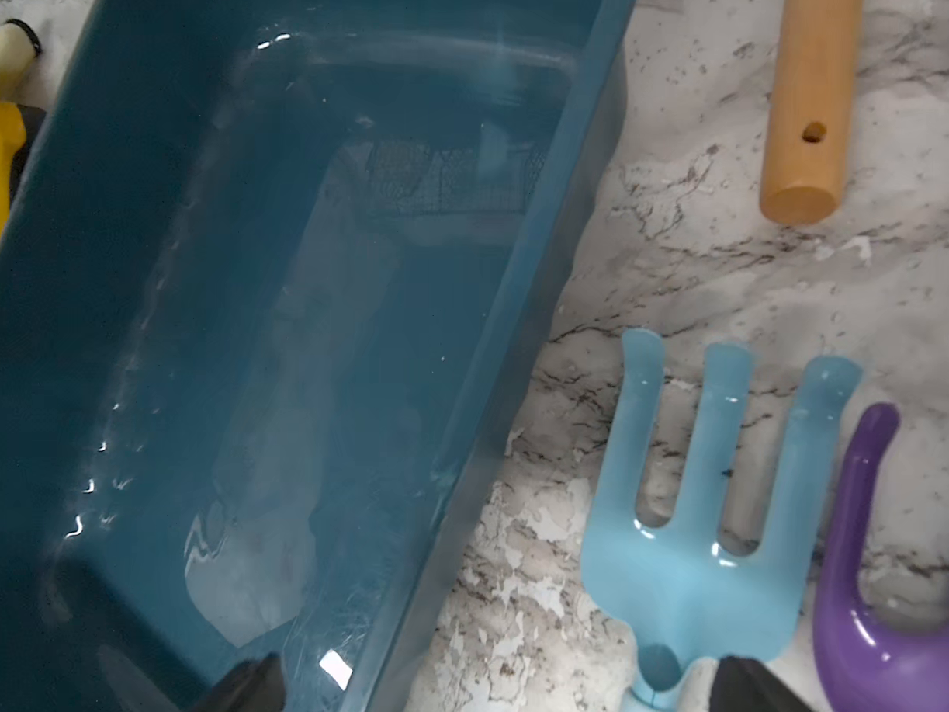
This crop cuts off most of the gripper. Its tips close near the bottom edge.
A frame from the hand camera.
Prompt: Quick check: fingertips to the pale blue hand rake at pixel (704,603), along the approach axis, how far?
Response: 5.4 centimeters.

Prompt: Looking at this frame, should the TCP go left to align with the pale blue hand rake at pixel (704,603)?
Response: Nope.

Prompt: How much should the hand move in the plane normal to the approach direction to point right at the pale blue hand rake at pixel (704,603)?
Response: 6.6 centimeters to the right, 3.5 centimeters down.

